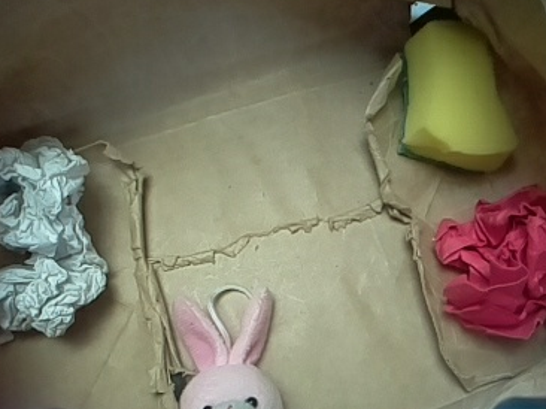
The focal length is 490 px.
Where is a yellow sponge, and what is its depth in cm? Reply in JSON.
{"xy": [457, 99], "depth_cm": 19.2}
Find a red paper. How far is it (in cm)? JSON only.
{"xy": [522, 263], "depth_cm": 17.4}
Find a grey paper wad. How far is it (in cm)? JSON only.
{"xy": [24, 242], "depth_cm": 16.6}
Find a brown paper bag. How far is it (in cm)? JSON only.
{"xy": [272, 41], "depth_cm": 21.9}
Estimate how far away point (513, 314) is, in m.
0.178
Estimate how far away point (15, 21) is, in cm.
16.0
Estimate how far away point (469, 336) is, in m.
0.195
